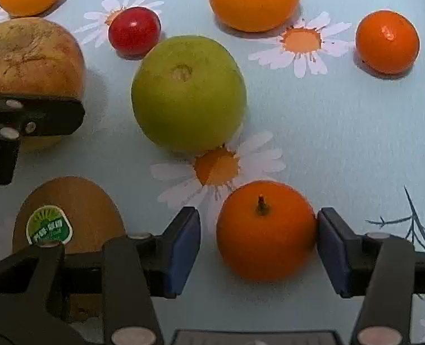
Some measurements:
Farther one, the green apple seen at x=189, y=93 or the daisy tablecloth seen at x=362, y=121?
The daisy tablecloth.

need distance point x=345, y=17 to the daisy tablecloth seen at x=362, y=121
About 9.1 centimeters.

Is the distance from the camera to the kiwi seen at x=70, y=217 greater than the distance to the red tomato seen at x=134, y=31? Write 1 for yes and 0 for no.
0

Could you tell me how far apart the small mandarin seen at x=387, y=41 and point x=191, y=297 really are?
About 15.8 centimeters.

